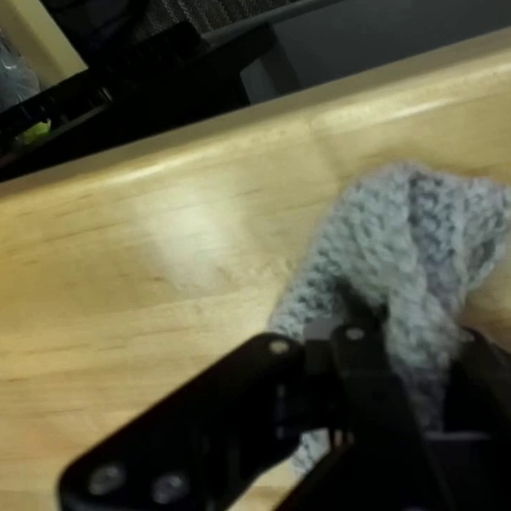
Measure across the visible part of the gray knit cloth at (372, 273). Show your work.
Actual span ≈ 4.5 cm
Opposite edges: (310, 250), (462, 307)
Apparent span = √((462 - 310)² + (307 - 250)²) = 162 px
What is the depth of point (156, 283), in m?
0.194
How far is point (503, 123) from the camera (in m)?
0.136
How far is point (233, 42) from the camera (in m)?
0.955
